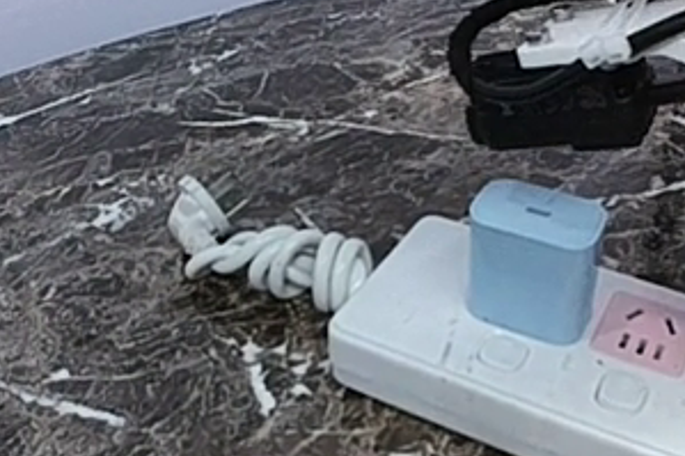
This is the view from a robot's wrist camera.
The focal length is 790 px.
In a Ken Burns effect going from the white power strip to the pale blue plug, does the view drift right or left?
left

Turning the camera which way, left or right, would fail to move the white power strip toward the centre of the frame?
left

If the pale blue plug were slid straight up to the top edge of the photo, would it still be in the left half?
no

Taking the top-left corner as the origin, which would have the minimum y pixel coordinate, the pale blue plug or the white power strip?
the pale blue plug

